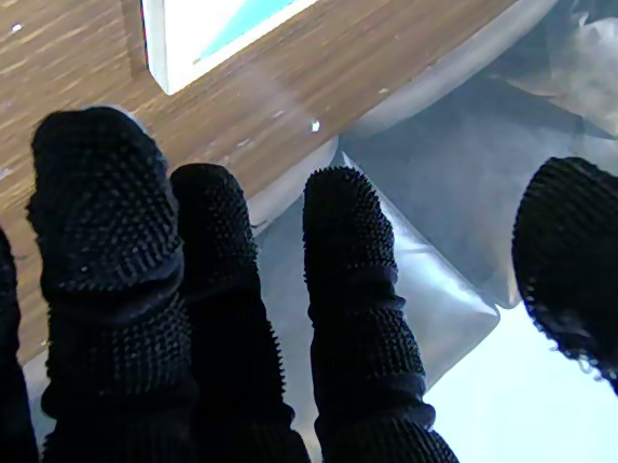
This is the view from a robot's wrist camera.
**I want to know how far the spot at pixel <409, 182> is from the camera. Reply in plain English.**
The spot at pixel <409, 182> sits 55.4 centimetres from the camera.

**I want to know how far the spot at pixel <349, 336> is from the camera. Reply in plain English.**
The spot at pixel <349, 336> sits 12.0 centimetres from the camera.

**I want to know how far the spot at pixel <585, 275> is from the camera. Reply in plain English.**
The spot at pixel <585, 275> sits 7.8 centimetres from the camera.

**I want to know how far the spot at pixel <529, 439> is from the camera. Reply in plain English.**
The spot at pixel <529, 439> sits 51.5 centimetres from the camera.

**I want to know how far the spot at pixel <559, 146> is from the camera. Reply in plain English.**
The spot at pixel <559, 146> sits 63.7 centimetres from the camera.

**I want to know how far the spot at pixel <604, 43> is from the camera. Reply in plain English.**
The spot at pixel <604, 43> sits 69.9 centimetres from the camera.

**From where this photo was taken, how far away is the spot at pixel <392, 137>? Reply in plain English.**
Along the camera's viewing axis, the spot at pixel <392, 137> is 57.0 centimetres out.

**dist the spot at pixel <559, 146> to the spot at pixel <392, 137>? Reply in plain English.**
The spot at pixel <392, 137> lies at a distance from the spot at pixel <559, 146> of about 18.4 centimetres.

